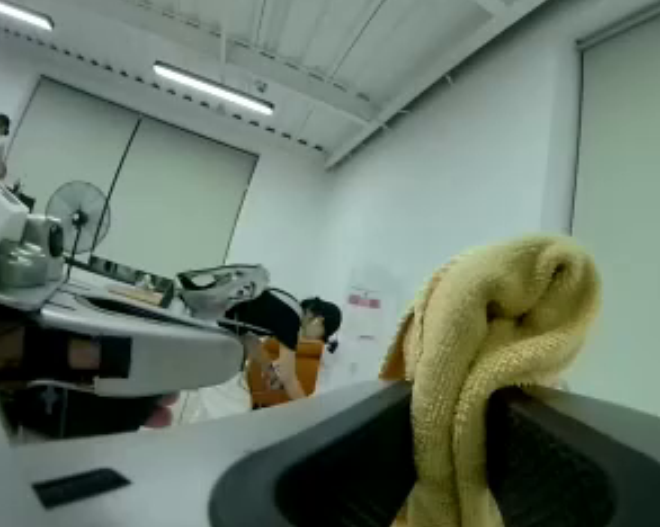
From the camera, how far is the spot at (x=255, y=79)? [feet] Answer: 11.0 feet
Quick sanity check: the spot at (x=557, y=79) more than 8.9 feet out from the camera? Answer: No
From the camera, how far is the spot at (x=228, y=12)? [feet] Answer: 8.1 feet
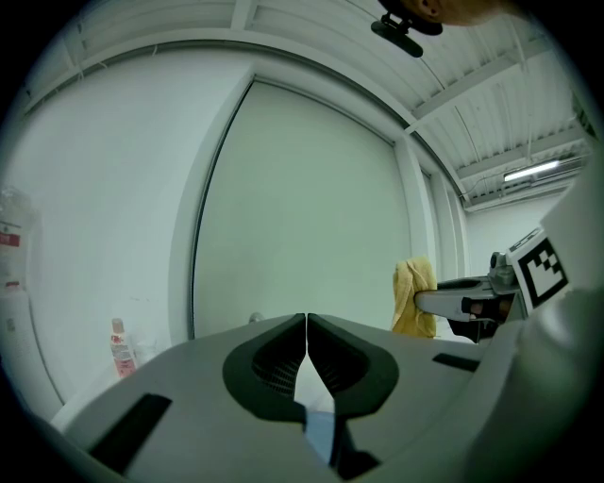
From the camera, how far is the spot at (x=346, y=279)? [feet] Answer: 2.5 feet
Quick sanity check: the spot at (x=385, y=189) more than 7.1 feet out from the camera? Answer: No
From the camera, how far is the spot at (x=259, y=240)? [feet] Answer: 2.0 feet
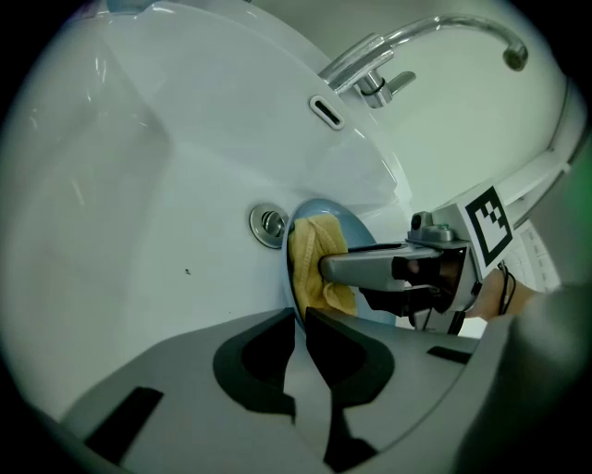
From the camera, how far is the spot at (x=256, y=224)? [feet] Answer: 0.5 feet
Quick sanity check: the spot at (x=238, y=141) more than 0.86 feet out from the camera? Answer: No
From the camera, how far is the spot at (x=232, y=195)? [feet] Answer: 0.5 feet
